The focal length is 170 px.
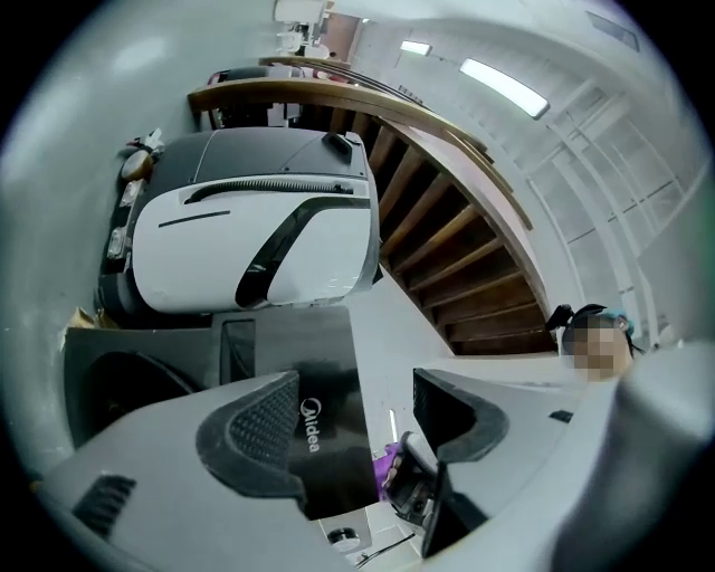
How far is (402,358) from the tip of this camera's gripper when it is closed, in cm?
182.8

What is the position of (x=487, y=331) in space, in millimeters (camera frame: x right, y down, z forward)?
(1252, 412, 1352)

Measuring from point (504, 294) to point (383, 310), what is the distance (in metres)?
1.136

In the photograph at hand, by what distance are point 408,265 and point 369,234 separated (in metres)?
1.335

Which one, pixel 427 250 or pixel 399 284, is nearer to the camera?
pixel 427 250

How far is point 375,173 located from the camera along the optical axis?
1325 mm

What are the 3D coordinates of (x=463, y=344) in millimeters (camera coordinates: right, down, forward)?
(1294, 686, 1797)

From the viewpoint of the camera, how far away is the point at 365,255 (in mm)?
533

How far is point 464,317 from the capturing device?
1.486 metres

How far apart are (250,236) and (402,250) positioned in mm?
1503

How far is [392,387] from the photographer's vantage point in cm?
332.1

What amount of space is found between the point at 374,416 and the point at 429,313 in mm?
3817

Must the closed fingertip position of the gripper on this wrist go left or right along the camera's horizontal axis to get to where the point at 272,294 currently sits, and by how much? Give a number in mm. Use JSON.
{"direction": "left", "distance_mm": 260}

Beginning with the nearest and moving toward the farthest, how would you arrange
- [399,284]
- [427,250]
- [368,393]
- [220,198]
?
[220,198] → [427,250] → [399,284] → [368,393]

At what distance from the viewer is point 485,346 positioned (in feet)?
4.920

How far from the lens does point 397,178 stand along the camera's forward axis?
3.806 ft

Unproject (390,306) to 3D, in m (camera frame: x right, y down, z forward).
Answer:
(0.375, 0.203, 1.820)

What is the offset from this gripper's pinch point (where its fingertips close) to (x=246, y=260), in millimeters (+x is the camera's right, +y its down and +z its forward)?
(-302, -127, 296)

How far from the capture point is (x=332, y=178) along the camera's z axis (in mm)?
481

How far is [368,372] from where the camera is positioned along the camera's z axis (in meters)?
1.593

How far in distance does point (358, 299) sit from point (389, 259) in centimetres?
62.5

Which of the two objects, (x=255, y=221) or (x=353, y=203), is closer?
(x=255, y=221)

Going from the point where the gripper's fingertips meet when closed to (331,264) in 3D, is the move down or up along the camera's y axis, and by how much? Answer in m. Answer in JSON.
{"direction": "up", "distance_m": 0.126}

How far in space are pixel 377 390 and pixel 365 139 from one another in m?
4.738

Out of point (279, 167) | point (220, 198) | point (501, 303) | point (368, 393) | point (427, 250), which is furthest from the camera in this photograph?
point (368, 393)

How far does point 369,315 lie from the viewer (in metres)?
1.726

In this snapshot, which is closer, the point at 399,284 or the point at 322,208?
the point at 322,208
